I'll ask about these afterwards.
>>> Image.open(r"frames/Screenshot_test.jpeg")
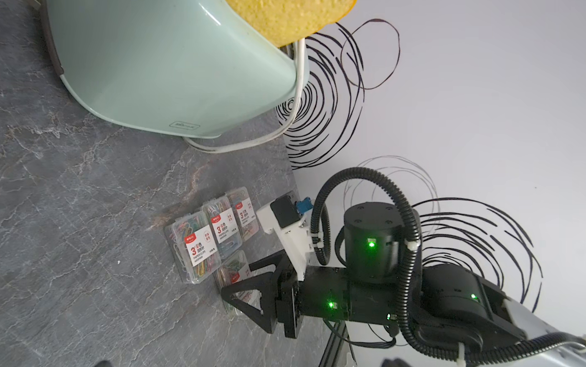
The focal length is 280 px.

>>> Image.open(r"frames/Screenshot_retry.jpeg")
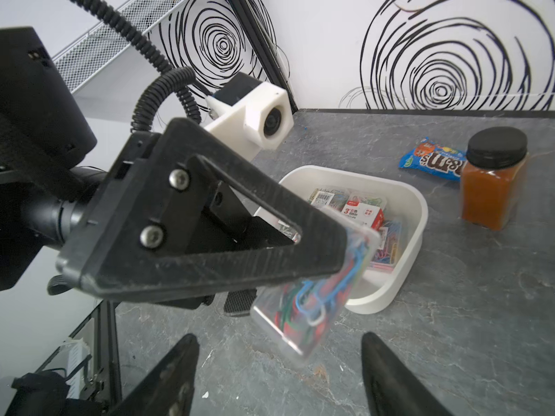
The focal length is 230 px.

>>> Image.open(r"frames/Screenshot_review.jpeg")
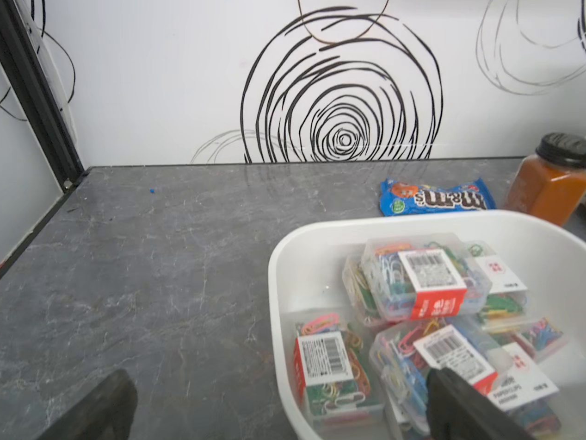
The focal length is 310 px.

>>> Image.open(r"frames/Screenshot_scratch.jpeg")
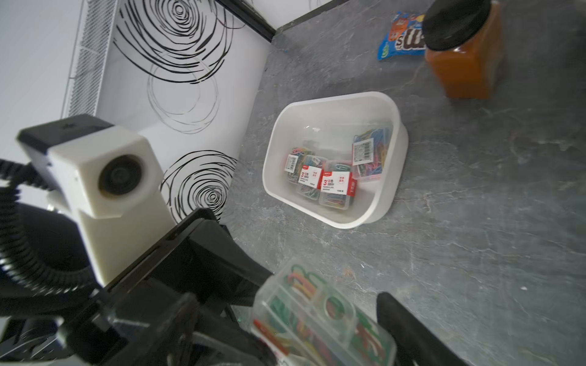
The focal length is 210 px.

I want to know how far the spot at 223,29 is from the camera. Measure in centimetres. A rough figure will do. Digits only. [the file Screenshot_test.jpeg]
20
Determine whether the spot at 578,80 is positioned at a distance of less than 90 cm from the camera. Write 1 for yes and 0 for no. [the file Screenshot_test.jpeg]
1
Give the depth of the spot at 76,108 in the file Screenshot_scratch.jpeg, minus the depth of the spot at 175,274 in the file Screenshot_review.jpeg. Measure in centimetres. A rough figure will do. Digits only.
13
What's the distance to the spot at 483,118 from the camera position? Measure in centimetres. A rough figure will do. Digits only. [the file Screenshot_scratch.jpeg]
22
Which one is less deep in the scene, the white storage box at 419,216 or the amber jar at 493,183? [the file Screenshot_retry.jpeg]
amber jar
